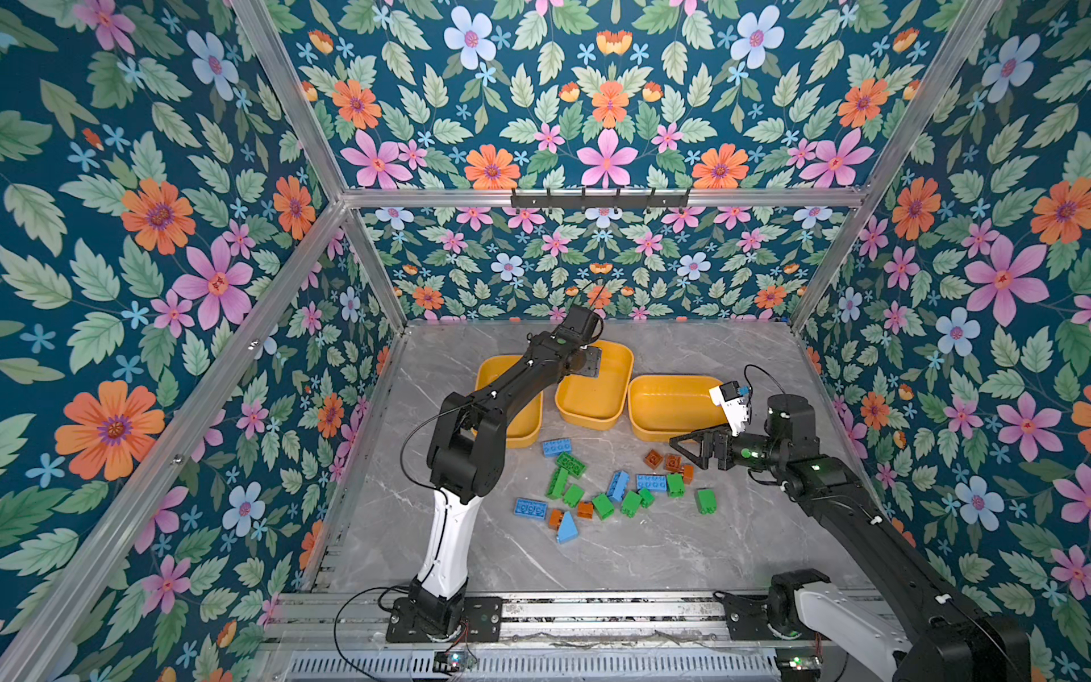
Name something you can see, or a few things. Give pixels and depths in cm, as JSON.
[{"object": "blue lego brick", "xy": [554, 448], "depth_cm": 95.6}, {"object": "green lego brick", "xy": [707, 501], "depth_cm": 89.1}, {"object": "green lego small brick", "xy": [631, 500], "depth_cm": 86.9}, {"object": "brown lego brick", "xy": [586, 509], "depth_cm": 87.5}, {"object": "blue flat lego brick", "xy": [652, 482], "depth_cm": 89.8}, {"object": "blue lego brick", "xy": [617, 485], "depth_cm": 88.1}]
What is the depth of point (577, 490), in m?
0.90
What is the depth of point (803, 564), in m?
0.81
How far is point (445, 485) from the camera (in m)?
0.59
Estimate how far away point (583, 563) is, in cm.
81.6
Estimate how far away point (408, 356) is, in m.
1.16
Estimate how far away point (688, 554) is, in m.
0.83
